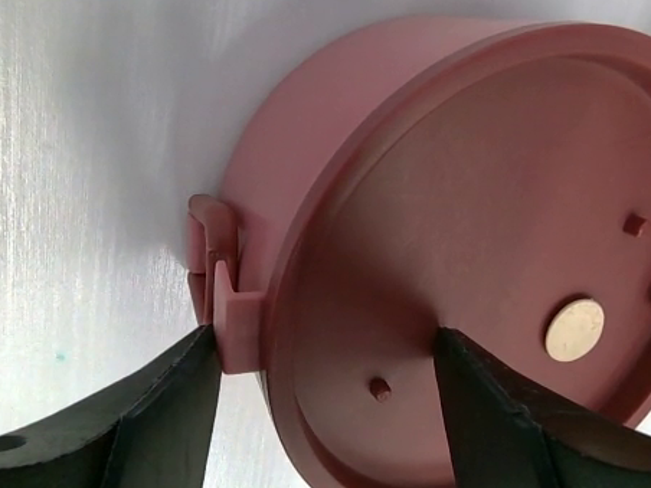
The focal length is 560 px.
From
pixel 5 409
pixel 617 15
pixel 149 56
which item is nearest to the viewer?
pixel 149 56

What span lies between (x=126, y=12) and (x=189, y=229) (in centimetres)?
6.0

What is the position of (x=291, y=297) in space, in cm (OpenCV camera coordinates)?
(-0.7, 1.1, 11.8)

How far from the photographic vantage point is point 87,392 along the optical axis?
0.184 m

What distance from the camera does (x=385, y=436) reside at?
15.4cm

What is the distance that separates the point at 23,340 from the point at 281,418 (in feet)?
0.303

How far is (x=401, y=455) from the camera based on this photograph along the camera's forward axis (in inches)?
6.26

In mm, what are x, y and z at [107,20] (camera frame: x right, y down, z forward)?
(-56, -58, 148)

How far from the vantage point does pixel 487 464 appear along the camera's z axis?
10.1 centimetres

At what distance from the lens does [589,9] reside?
0.199 metres

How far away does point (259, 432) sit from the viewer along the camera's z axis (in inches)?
8.50

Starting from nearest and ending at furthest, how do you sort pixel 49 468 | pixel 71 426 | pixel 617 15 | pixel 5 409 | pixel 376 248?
pixel 49 468 < pixel 71 426 < pixel 376 248 < pixel 5 409 < pixel 617 15

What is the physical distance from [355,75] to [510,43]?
0.122 ft

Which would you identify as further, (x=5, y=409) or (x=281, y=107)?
(x=5, y=409)

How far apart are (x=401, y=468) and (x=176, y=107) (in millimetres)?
123

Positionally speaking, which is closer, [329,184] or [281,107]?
[329,184]

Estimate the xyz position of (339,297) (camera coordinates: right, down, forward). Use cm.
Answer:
(0.3, 1.2, 13.0)

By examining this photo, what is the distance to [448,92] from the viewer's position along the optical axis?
0.372ft

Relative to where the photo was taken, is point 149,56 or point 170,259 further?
point 170,259

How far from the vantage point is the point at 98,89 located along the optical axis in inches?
6.05

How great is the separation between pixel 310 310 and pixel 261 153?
4.7 cm

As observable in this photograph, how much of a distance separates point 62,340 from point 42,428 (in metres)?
0.100

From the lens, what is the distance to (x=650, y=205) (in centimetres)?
16.0
